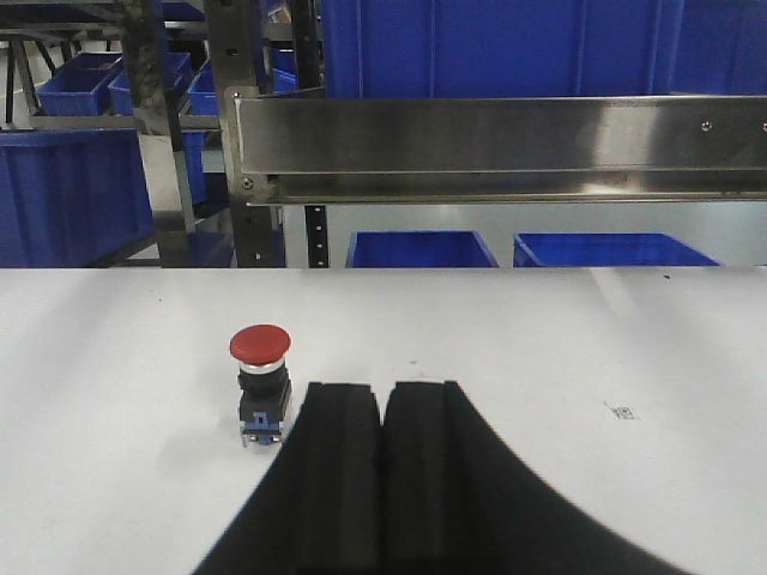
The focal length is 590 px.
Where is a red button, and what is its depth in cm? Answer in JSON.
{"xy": [259, 344], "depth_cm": 36.9}
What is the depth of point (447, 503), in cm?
7.9
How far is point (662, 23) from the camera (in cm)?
53.1
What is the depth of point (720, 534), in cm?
32.7
